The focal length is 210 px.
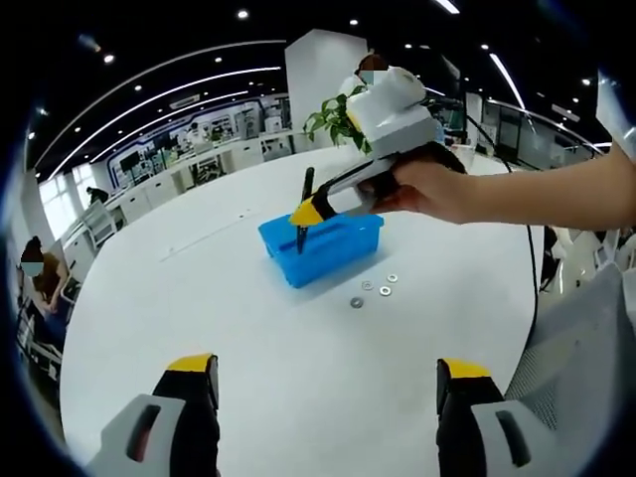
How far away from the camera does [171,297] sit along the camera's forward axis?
0.936 feet

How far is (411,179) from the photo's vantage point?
16.2 cm

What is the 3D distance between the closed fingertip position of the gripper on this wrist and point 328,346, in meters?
0.110

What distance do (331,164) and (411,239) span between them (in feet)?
1.832

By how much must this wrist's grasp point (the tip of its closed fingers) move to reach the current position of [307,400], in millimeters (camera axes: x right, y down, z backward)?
(-24, 84, -53)

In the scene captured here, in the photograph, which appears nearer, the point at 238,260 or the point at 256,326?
the point at 256,326

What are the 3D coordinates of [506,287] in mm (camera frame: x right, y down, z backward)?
(280, 52, -241)

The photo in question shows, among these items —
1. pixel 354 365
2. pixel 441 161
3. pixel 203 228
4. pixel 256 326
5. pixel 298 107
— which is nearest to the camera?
pixel 441 161

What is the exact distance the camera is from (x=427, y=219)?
1.331 ft

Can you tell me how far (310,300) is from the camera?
27.0 centimetres

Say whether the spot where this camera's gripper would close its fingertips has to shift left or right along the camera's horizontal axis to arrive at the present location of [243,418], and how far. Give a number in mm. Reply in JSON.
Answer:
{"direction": "left", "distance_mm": 89}

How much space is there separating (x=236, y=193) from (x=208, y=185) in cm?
29.7

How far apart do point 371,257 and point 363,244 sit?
26mm

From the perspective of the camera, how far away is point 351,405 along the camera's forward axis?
0.529ft

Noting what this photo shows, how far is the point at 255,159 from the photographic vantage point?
7.294 ft

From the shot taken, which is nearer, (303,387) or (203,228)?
(303,387)

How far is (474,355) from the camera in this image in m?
0.177

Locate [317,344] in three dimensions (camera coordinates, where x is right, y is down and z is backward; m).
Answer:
(-0.012, 0.100, -0.220)

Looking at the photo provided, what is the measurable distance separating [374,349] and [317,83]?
2986 millimetres

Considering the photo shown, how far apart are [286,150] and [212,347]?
364.1cm

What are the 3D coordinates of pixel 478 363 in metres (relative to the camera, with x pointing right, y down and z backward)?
(0.169, 0.122, -0.168)

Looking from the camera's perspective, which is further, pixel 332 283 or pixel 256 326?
pixel 332 283

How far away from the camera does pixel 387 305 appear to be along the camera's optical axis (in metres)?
0.252

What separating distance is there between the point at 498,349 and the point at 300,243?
0.288 m

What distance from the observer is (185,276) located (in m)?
0.326

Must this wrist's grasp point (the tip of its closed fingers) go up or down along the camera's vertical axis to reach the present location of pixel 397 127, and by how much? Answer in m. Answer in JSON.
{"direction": "up", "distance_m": 0.158}

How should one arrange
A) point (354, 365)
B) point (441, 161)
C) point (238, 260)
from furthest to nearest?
point (238, 260) > point (354, 365) > point (441, 161)
